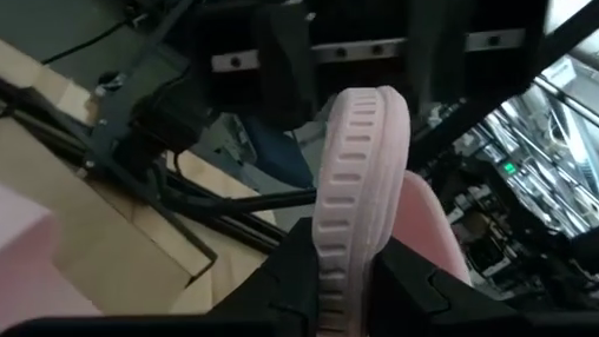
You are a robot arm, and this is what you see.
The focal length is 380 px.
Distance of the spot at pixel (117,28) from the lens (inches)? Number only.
110.8
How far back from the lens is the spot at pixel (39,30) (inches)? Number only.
82.8
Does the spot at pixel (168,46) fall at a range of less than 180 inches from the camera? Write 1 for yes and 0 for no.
1
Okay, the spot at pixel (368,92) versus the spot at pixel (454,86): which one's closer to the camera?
spot at pixel (368,92)
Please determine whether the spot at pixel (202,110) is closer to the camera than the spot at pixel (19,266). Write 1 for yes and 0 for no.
0
